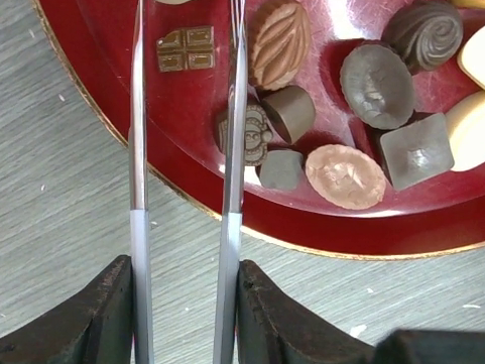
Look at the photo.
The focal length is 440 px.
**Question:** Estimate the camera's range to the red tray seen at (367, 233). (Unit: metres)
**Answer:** Looks like 0.201 m.

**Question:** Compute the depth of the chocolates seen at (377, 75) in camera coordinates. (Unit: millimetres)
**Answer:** 168 mm, roughly.

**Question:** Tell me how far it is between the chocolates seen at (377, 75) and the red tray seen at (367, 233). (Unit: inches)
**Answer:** Looks like 2.8 in.

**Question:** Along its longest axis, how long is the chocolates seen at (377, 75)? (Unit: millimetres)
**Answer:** It measures roughly 37 mm.

